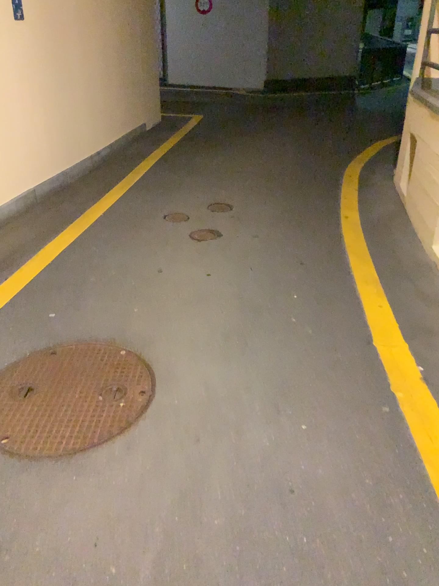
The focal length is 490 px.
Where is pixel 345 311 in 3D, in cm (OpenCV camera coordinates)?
(71, 14, 274)

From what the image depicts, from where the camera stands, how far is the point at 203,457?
182 cm

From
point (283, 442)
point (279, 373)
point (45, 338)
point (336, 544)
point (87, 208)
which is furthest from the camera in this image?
point (87, 208)

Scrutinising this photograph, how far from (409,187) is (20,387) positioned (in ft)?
11.1

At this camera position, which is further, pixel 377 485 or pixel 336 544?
pixel 377 485

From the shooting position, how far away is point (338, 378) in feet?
7.32

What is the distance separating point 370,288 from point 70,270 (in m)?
1.91

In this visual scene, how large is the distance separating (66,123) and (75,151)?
1.00 ft

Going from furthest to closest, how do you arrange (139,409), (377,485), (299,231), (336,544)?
(299,231)
(139,409)
(377,485)
(336,544)

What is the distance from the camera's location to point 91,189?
469 centimetres

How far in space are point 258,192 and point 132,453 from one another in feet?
10.8

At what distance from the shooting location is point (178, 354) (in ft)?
7.90

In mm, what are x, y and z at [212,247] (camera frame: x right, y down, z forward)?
(-43, -288, 3557)

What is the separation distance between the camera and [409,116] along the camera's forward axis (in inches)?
164

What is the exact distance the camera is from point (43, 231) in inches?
152

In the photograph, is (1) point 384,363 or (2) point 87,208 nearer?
(1) point 384,363

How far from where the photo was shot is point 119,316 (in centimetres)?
273

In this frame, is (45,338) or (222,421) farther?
(45,338)

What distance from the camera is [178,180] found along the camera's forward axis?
495 centimetres

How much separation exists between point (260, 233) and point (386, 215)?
1.16 metres

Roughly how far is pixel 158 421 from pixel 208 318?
0.82 meters

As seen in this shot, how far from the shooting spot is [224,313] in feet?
8.99

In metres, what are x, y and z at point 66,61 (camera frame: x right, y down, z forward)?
(-1.47, -2.17, 4.69)
